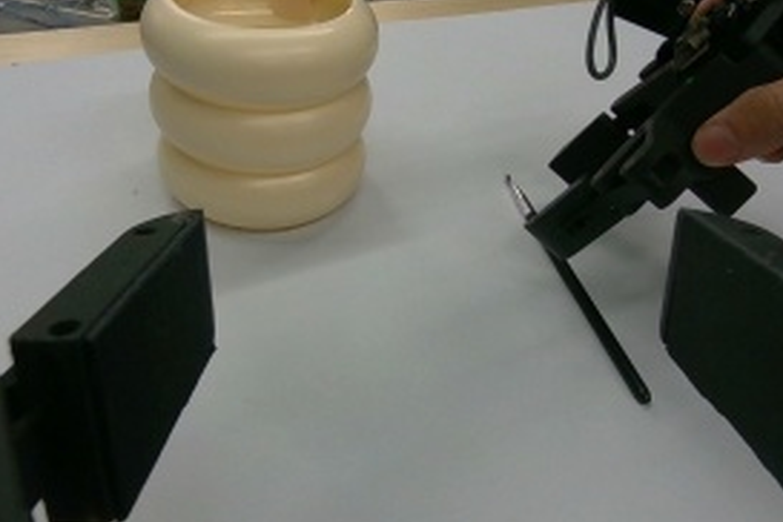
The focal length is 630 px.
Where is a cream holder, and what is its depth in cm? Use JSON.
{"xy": [265, 32], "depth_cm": 24.3}
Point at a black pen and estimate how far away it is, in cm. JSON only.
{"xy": [629, 377], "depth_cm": 25.0}
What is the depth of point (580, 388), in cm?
24.7
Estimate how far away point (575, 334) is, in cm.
27.1
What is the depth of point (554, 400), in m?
0.241
